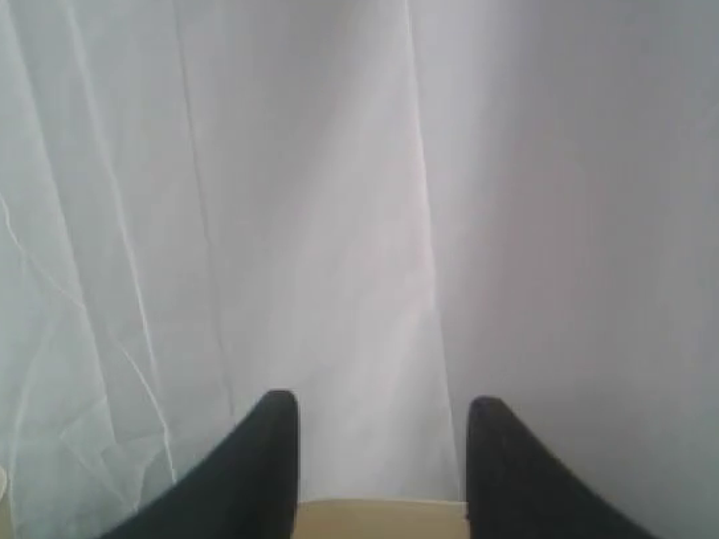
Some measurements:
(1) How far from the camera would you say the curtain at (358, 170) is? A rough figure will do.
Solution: 414mm.
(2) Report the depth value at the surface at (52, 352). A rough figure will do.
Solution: 518mm.
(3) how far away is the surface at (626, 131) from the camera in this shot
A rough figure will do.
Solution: 367mm.
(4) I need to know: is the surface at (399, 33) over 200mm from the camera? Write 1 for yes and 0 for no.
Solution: 1
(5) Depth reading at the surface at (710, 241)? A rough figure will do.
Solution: 372mm.
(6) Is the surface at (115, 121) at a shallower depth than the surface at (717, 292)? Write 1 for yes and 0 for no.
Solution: 0
